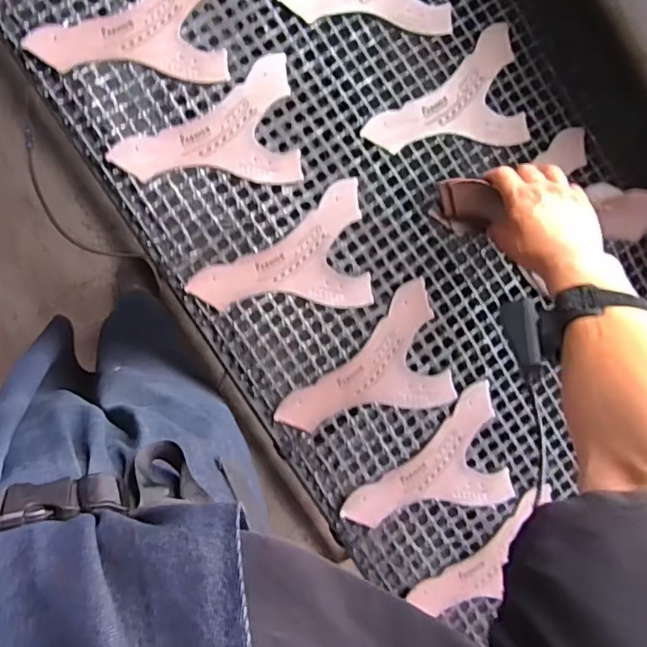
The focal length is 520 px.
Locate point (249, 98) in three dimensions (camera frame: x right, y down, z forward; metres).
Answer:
(-0.081, -0.249, 0.543)

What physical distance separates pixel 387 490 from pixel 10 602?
1.558ft

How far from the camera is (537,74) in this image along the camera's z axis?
0.648 metres

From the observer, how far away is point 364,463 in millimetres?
646

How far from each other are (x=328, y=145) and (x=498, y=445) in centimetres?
41.2

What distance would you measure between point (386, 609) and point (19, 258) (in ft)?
3.796

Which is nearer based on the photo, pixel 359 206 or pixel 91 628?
pixel 91 628

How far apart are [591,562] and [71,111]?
0.536 m

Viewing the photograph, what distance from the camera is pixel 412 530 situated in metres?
0.679

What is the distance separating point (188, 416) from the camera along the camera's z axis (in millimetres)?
500

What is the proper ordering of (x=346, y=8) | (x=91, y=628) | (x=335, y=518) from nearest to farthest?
(x=91, y=628), (x=346, y=8), (x=335, y=518)

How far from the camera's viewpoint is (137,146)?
50.8cm

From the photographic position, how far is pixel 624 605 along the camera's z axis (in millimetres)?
263

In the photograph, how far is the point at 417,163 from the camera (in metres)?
0.620

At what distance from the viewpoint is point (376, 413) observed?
0.639 meters

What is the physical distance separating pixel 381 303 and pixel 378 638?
40.3cm

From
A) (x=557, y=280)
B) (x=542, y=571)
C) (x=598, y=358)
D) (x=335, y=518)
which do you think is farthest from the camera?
(x=335, y=518)

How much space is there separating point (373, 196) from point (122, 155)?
0.944 ft

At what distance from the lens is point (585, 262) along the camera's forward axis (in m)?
0.507

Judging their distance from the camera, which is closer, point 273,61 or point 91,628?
point 91,628

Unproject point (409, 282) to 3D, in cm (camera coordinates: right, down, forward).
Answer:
(9.5, -5.3, 63.0)

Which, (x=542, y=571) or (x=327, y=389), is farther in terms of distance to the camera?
(x=327, y=389)

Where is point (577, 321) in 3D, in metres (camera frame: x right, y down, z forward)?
(0.199, -0.007, 0.465)
